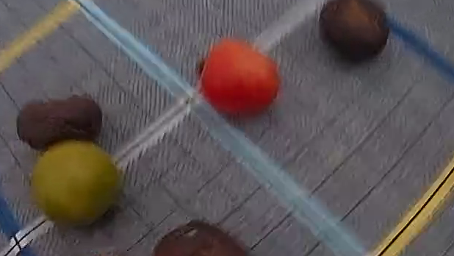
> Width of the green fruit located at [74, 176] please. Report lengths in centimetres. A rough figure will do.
Approximately 4 centimeters.
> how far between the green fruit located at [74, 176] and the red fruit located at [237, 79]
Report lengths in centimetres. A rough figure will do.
Approximately 8 centimeters.
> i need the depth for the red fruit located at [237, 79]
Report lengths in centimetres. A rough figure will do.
Approximately 18 centimeters.
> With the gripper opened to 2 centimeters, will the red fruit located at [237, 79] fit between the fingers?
No.
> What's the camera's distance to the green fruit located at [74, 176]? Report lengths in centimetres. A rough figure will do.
Approximately 18 centimeters.
